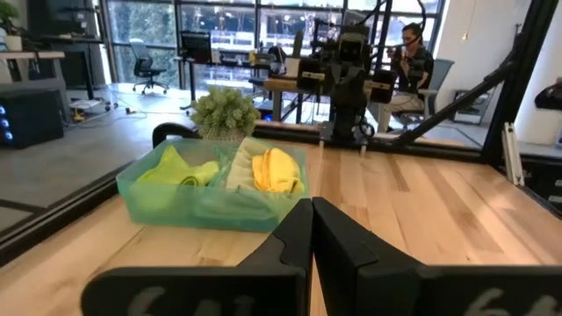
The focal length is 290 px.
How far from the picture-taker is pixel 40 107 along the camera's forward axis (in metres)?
2.766

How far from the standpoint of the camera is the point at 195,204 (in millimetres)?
369

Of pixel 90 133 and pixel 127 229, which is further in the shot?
pixel 90 133

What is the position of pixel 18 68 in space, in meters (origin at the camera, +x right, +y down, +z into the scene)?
(-2.773, -0.971, 2.943)

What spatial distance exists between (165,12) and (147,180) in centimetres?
443.7

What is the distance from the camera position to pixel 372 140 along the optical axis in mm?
732

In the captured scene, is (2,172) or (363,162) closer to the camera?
(363,162)

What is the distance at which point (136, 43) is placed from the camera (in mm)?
4150

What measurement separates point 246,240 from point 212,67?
3971 mm

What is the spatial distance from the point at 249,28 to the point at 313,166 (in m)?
3.783

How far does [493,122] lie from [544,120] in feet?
12.273

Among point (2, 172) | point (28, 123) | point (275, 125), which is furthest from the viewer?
point (28, 123)

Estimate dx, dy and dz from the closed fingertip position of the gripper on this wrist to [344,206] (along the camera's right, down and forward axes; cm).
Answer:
(8.8, 5.4, 34.7)

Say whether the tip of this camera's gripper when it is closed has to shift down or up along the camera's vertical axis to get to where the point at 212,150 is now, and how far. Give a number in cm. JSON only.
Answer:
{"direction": "up", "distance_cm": 3.8}

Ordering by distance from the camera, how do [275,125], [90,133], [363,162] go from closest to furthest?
[363,162] < [275,125] < [90,133]

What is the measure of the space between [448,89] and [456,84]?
0.352 feet

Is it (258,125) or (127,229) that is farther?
(258,125)

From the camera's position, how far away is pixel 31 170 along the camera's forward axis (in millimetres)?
2283

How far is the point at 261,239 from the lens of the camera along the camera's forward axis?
36.9 centimetres

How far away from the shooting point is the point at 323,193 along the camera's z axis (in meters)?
0.494

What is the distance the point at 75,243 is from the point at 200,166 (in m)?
0.211

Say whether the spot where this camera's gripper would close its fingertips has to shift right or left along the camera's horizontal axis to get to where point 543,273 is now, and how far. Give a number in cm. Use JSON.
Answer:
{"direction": "right", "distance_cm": 2.2}

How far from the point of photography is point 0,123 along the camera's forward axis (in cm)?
253.6

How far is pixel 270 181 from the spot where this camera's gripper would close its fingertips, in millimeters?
300

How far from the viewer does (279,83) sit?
6.033ft

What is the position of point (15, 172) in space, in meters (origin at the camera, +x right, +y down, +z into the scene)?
(-2.129, 0.091, 2.235)

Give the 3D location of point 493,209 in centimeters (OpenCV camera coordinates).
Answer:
(35.9, 8.3, 48.1)
